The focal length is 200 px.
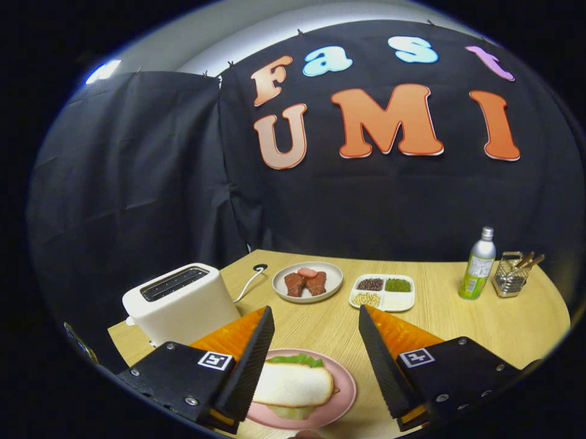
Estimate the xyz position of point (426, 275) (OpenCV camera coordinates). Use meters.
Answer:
(0.369, 0.178, 0.447)

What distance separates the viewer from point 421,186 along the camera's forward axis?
0.55 metres

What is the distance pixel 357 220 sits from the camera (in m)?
0.74

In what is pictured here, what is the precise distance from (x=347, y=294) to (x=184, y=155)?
1145mm

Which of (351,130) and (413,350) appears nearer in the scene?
(413,350)

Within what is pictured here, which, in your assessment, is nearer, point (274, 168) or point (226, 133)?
point (274, 168)

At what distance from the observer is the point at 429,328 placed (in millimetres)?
262

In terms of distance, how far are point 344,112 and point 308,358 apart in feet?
2.75

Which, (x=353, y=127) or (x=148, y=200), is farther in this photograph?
(x=148, y=200)

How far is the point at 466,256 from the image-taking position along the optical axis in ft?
1.60

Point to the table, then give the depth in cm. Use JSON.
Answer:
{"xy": [469, 317], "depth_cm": 23.6}

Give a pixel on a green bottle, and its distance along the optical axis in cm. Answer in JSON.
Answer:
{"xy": [478, 265], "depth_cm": 25.8}

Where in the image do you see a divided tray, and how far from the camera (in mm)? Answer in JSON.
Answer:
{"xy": [382, 291], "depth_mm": 412}

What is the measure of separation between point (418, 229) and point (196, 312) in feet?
2.27

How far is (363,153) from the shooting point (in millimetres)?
648

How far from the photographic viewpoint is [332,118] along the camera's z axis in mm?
678

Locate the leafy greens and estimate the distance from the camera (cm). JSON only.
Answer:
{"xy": [295, 360], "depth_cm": 24.2}

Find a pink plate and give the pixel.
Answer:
(344, 390)

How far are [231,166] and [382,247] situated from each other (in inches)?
39.10

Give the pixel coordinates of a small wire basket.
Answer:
(511, 274)

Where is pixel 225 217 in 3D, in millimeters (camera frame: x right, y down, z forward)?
(-411, -17, 1171)

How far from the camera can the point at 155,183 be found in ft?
2.84

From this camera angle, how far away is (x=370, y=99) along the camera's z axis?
21.91 inches
